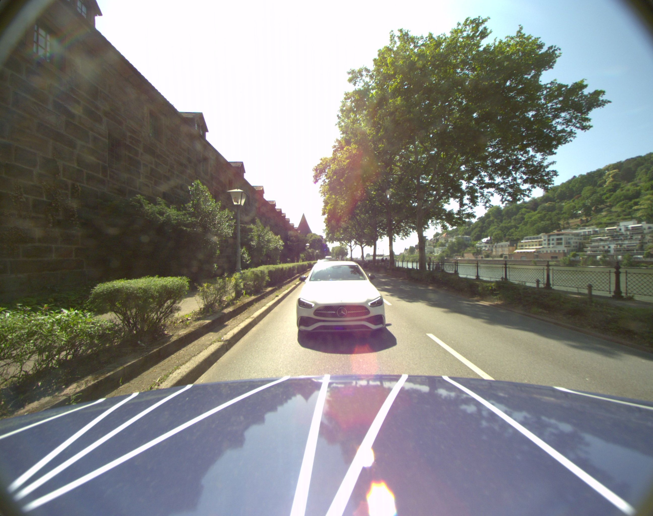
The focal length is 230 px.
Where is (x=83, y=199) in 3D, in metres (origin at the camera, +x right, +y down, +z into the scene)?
(-7.72, -1.91, 7.24)

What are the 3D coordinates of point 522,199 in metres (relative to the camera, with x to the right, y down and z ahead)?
(15.01, -4.71, 17.71)

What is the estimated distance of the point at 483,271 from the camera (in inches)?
597

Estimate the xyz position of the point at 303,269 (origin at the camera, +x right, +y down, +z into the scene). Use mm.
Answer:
(-2229, 880, 21545)

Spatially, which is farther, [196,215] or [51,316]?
[196,215]

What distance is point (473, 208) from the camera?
72.0ft

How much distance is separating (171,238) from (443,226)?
29145mm

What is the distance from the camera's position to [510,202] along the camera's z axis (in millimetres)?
18533

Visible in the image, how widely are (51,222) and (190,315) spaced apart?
4.76 m

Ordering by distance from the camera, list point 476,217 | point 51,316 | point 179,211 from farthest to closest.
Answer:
point 476,217
point 179,211
point 51,316

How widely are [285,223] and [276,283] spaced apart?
113 ft

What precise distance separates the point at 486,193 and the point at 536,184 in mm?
4523

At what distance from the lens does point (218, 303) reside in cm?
581

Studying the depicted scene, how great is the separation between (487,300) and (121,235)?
13.3 metres

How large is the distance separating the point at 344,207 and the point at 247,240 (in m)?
20.6

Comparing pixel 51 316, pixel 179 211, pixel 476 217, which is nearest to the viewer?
pixel 51 316

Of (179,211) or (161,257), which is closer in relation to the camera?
(161,257)

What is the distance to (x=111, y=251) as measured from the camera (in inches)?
300

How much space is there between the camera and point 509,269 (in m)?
12.7

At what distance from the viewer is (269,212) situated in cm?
3145

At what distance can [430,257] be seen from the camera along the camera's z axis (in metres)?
28.6

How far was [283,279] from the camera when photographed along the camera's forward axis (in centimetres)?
1233

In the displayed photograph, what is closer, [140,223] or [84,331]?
[84,331]
